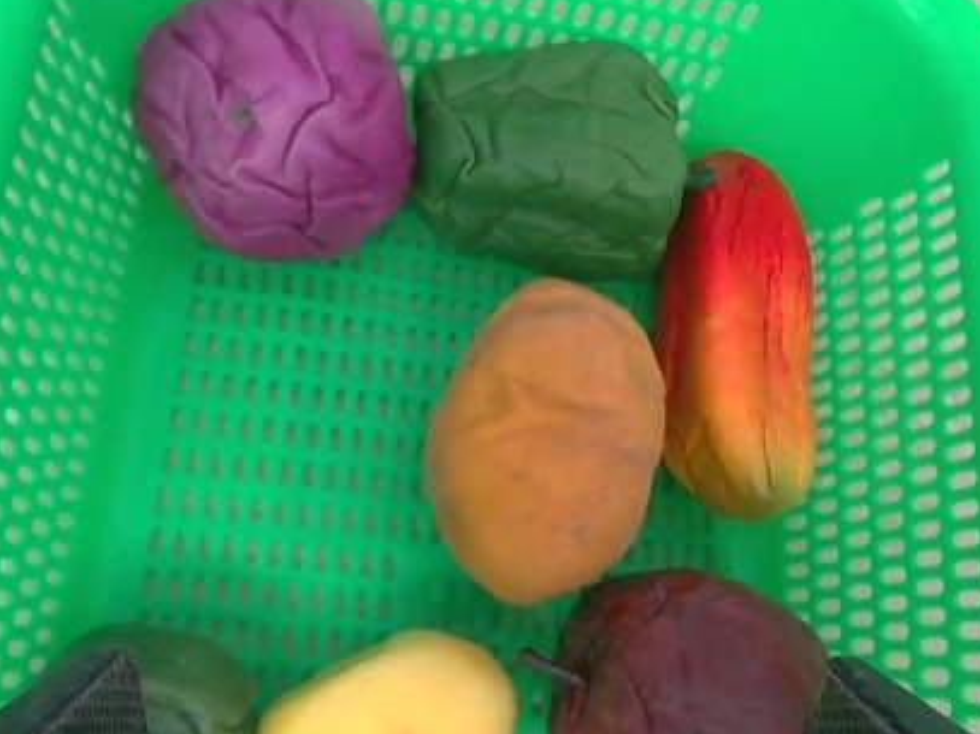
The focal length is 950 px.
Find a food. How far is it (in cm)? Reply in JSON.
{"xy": [268, 99], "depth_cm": 23.8}
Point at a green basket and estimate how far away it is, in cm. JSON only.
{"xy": [97, 419], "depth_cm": 25.9}
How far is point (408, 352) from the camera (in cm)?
29.5
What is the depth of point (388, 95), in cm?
25.2
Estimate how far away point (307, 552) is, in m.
0.273
